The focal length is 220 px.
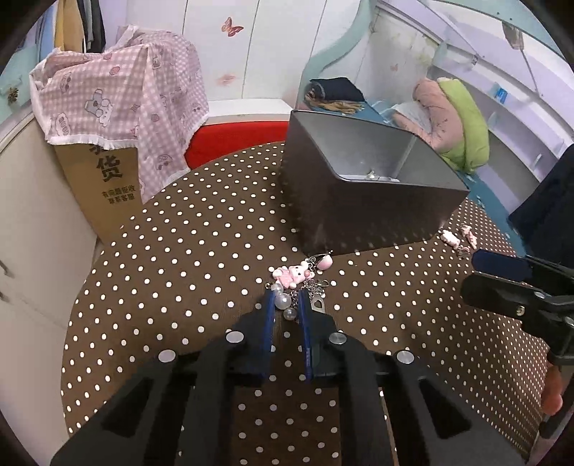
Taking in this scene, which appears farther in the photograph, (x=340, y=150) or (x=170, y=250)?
(x=340, y=150)

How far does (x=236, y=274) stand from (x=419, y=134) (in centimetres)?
148.1

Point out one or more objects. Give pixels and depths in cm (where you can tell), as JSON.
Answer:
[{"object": "pink rabbit keychain", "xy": [292, 275], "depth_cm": 14.0}, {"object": "cardboard box", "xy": [105, 186], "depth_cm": 61.3}, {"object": "pink checked cloth", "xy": [122, 89]}]

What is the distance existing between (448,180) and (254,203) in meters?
0.181

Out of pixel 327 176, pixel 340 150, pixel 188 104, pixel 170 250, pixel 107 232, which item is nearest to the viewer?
pixel 327 176

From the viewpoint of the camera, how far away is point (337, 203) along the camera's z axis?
11.6 cm

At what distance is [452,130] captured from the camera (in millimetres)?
932

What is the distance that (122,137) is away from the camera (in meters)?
0.456

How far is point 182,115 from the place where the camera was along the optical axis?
0.789m

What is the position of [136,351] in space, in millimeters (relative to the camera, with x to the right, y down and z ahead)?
(-88, 65, 95)

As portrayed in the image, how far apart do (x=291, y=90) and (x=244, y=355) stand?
159.3 cm

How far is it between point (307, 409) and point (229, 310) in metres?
0.074

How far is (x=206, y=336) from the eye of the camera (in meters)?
0.111

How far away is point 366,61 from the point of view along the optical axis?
45.29 inches

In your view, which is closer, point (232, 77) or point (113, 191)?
point (113, 191)

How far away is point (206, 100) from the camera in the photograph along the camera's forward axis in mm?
961

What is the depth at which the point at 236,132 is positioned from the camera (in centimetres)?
104.0

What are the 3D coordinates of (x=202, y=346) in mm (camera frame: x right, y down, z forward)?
(-48, 59, 107)
